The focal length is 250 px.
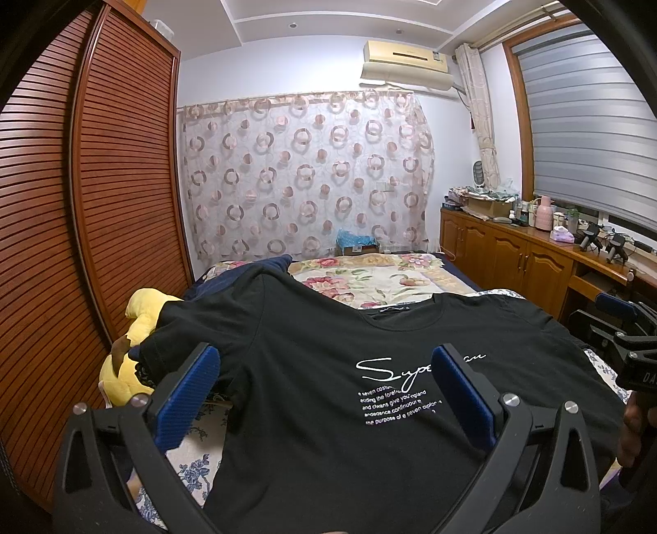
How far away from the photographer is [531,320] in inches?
14.99

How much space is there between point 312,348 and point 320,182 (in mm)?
1900

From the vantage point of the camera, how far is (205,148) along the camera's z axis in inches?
69.41

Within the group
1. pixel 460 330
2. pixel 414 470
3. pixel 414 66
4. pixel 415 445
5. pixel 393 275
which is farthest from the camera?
pixel 414 66

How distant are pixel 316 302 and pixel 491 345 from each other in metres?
0.293

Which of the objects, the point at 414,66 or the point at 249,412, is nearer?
the point at 249,412

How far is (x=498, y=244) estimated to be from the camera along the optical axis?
4.768 ft

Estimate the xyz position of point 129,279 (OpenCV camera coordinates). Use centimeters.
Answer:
(-71.8, 1.9, 71.1)

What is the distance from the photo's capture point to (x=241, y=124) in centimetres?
174.9

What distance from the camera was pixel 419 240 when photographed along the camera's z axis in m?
2.217

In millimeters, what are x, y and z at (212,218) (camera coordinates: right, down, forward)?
(-993, -476, 1990)

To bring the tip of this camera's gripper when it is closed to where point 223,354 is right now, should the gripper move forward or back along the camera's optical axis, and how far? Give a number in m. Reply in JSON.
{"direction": "forward", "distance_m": 0.101}

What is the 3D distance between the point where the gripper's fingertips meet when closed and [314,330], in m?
0.218

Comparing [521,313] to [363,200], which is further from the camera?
[363,200]

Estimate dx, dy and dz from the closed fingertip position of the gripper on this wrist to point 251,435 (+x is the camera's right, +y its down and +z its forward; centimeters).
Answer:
(-7.5, 12.4, 7.4)

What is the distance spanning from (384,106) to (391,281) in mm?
1607

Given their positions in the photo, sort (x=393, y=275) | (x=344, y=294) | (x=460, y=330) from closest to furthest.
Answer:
(x=460, y=330) → (x=344, y=294) → (x=393, y=275)

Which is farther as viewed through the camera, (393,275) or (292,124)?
(292,124)

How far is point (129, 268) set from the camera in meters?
0.716

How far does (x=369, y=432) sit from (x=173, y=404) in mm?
217

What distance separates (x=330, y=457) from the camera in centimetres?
19.3

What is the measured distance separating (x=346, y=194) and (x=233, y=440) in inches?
81.23

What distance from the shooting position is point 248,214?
2022 millimetres

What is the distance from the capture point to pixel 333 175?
2.005m

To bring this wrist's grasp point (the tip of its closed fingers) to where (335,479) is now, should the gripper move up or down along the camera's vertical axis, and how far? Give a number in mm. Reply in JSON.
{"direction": "down", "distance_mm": 148}

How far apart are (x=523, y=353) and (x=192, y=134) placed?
2412 millimetres

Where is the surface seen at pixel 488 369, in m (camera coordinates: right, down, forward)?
(0.223, 0.134, 0.283)
